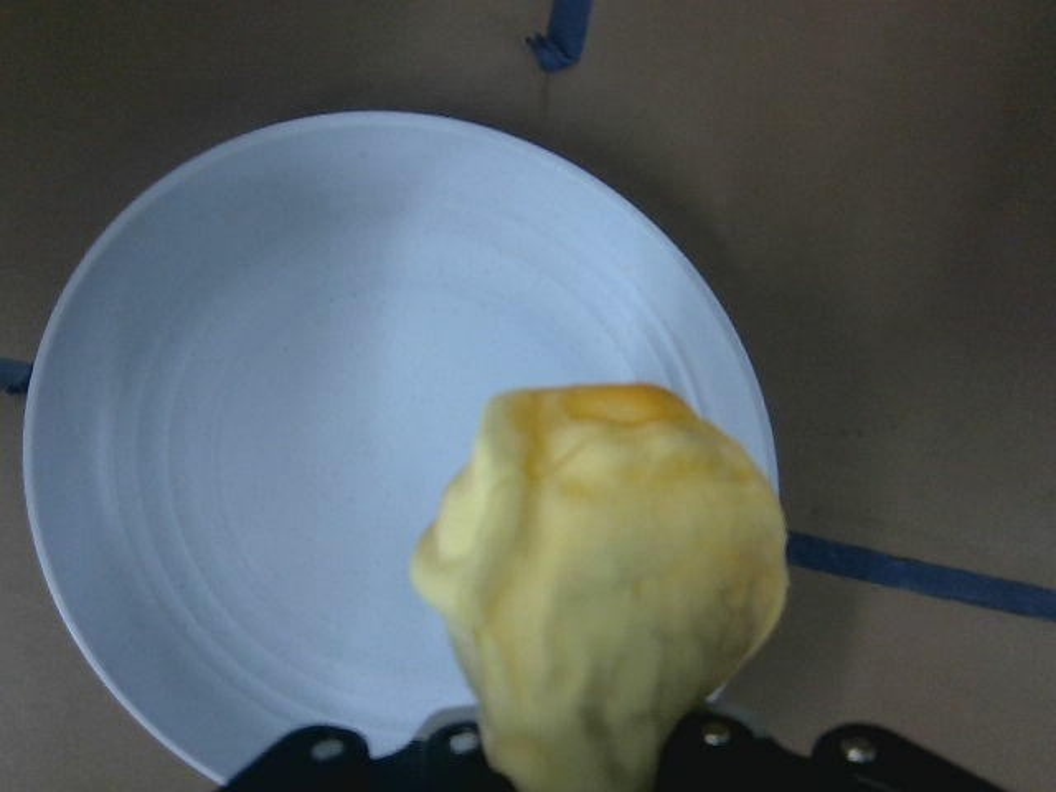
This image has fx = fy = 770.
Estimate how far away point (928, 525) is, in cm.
22.6
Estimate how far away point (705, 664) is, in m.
0.12
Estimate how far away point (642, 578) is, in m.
0.12
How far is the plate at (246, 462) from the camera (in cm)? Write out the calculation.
True span ≈ 19.6 cm
Edge pixels: (68, 630), (639, 211)
Span in the image = √((639 - 68)² + (630 - 211)²) = 708 px
Depth = focal length · true span / span in the image = 770 · 19.6 / 708 = 21.3 cm
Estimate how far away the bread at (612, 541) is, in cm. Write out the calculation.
True span ≈ 6.2 cm
Edge pixels: (479, 712), (705, 422)
Span in the image = √((705 - 479)² + (712 - 422)²) = 368 px
Depth = focal length · true span / span in the image = 770 · 6.2 / 368 = 13.0 cm
